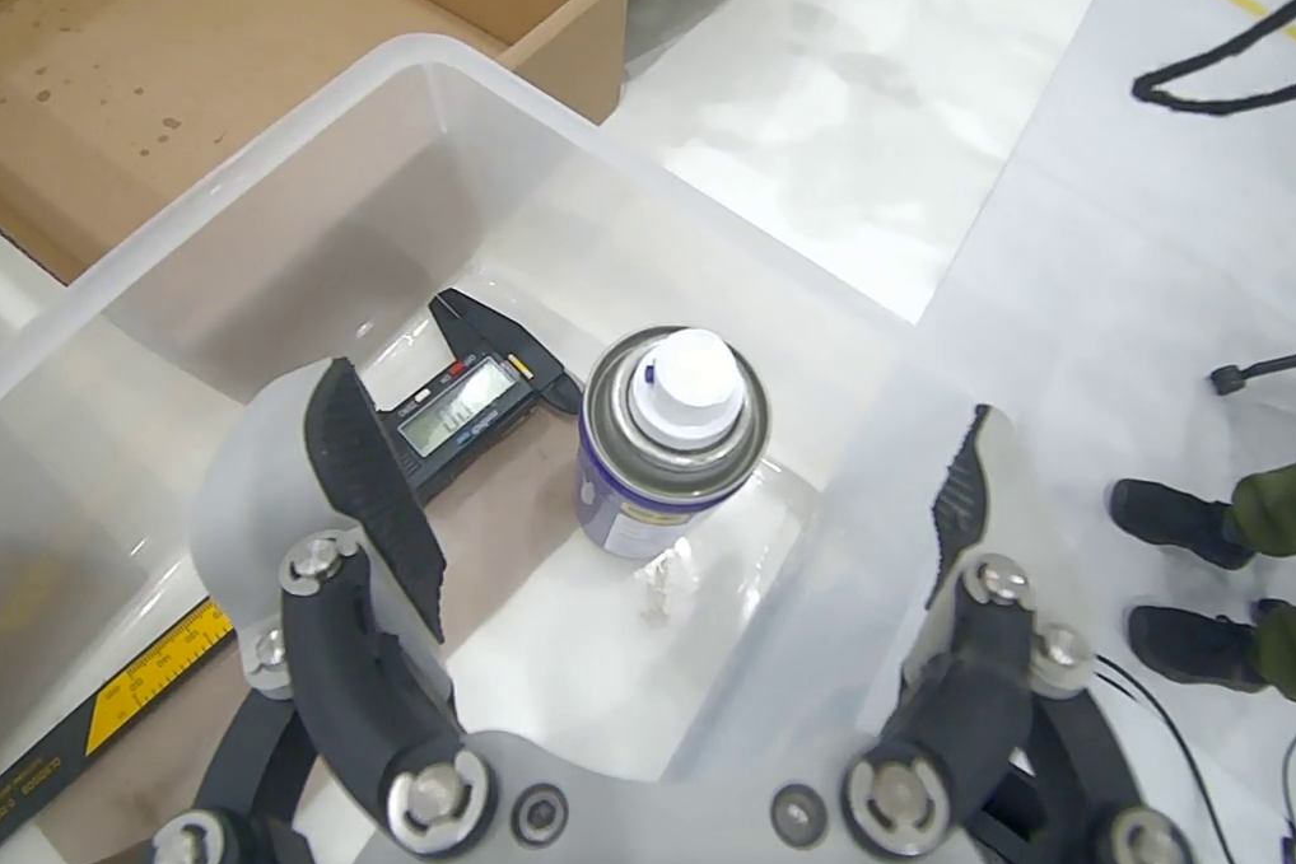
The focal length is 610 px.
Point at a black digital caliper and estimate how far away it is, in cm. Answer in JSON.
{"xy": [458, 415], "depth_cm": 21.0}
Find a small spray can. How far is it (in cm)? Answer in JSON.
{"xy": [670, 444], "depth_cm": 12.6}
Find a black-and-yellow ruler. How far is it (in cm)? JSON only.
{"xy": [84, 743], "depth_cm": 16.3}
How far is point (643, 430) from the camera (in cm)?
12.6
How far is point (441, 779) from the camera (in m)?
0.06
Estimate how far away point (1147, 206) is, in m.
1.40
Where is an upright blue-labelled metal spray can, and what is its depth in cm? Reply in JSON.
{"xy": [647, 498], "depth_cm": 13.1}
